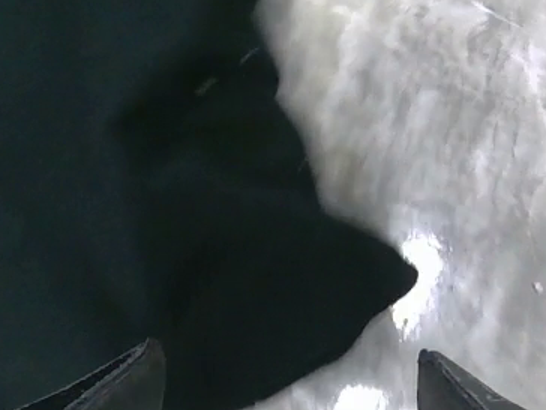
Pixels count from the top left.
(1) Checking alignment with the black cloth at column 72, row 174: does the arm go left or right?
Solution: left
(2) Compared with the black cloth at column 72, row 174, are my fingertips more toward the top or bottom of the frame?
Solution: bottom
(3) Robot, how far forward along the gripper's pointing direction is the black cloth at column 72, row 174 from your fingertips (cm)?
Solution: 5.6 cm
